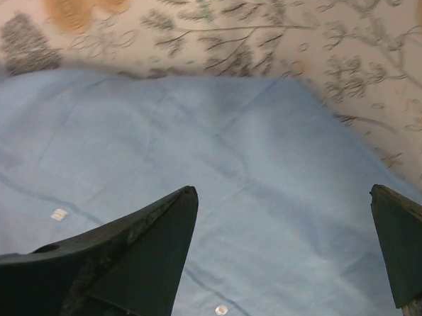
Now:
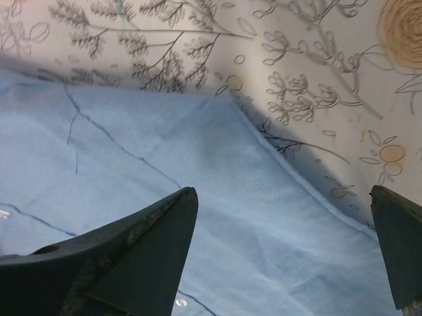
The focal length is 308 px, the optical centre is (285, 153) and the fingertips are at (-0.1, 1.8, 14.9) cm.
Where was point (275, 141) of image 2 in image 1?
[330, 118]
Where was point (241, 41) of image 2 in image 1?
[306, 31]
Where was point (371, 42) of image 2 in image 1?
[413, 24]
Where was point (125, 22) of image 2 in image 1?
[207, 23]
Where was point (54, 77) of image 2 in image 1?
[133, 77]
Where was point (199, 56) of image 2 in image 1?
[268, 47]
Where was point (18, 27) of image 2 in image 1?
[109, 36]
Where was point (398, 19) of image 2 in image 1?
out of view
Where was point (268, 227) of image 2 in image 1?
[321, 204]
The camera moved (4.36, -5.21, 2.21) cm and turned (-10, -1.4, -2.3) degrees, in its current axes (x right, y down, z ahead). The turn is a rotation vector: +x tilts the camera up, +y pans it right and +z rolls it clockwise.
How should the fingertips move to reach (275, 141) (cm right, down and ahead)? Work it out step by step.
Match in image 1: (330, 118)
Lens distortion: small
Corrected for the turn = (330, 118) rotated by (10, 1.4, 2.3) degrees = (342, 64)
Shift in y = 64 - 141 = -77 px
Pixels from centre = 64 - 153 = -89 px
Depth = (focal length * move down - pixels from centre * move ahead) / shift = (308 * (-5.21) - (-89) * 2.21) / (-77) = (-1604.68 - (-196.69)) / (-77) = -1407.99 / (-77) = 18.3 cm
Right of the camera = (x - centre x) * depth / focal length = (275 - 285) * 18.3 / 308 = -0.6 cm
Down from the camera = (y - centre y) * depth / focal length = (141 - 153) * 18.3 / 308 = -0.7 cm
From the fingertips = (right, down, depth) - fingertips = (-0.6, -0.7, 18.3) - (-0.1, 1.8, 14.9) = (-0.5, -2.5, 3.4) cm
Between the fingers? no
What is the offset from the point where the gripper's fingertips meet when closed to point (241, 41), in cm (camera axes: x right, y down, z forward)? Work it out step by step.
Match in image 1: (306, 31)
Lens distortion: small
Corrected for the turn = (306, 31) rotated by (10, 1.4, 2.3) degrees = (322, -36)
Shift in x = 322 - 241 = 81 px
Pixels from centre = 322 - 285 = 37 px
Depth = (focal length * move right - pixels from centre * move ahead) / shift = (308 * 4.36 - 37 * 2.21) / 81 = (1342.88 - 81.77) / 81 = 1261.11 / 81 = 15.6 cm
Right of the camera = (x - centre x) * depth / focal length = (241 - 285) * 15.6 / 308 = -2.2 cm
Down from the camera = (y - centre y) * depth / focal length = (41 - 153) * 15.6 / 308 = -5.7 cm
From the fingertips = (right, down, depth) - fingertips = (-2.2, -5.7, 15.6) - (-0.1, 1.8, 14.9) = (-2.1, -7.5, 0.7) cm
Between the fingers? no
